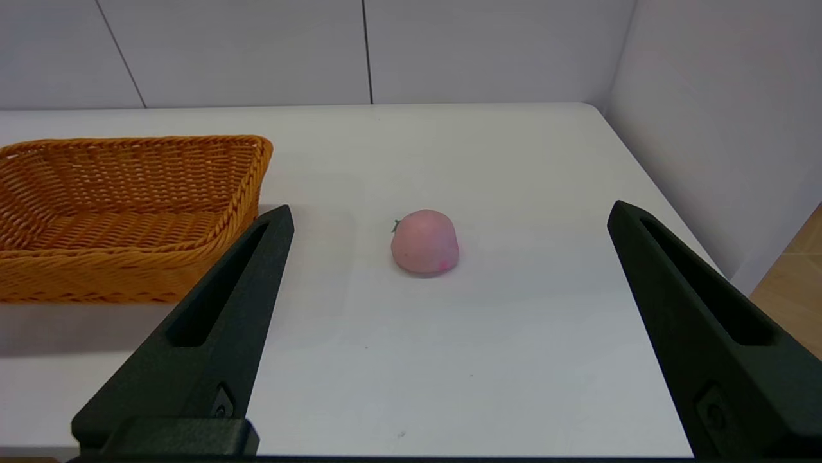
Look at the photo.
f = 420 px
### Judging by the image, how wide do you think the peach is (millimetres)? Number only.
55

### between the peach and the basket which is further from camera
basket

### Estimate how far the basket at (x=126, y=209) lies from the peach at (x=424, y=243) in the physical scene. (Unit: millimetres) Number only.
340

